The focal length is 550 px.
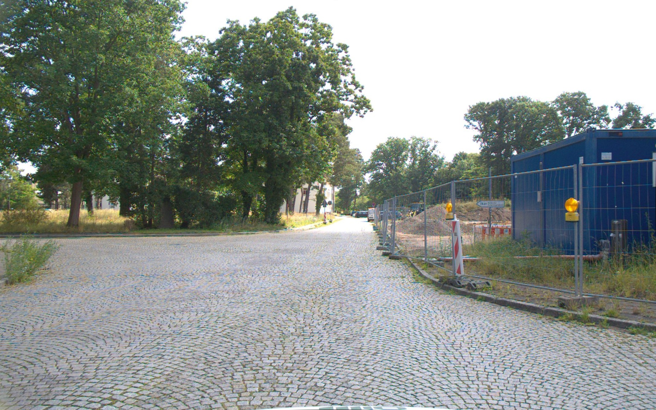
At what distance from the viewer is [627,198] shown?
1170 cm

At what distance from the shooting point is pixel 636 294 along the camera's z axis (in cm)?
889

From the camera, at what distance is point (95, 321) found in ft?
25.8

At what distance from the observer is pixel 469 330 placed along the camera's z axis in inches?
286

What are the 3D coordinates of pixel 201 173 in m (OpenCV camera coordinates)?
(-10.25, -2.09, 42.83)

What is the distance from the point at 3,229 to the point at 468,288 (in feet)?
110

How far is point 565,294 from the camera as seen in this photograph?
8.47 m

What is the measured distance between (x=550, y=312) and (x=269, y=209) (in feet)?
132

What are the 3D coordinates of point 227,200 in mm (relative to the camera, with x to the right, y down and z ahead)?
(-8651, -137, 44807)

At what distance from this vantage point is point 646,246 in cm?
1162

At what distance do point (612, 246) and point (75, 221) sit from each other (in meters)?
33.9

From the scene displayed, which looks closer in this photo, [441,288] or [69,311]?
[69,311]

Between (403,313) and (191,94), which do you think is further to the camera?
(191,94)

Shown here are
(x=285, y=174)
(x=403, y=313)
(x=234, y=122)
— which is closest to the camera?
(x=403, y=313)

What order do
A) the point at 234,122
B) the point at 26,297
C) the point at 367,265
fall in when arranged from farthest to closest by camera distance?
1. the point at 234,122
2. the point at 367,265
3. the point at 26,297

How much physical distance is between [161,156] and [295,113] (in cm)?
1177

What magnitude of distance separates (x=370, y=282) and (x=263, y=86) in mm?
32966

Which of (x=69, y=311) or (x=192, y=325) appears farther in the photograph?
(x=69, y=311)

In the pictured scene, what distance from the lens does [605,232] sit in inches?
462

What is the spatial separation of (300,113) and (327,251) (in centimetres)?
2094

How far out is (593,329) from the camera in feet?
23.8

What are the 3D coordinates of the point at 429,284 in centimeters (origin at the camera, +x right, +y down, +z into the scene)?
(209, 170, 1189)

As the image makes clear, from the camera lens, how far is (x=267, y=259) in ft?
57.1
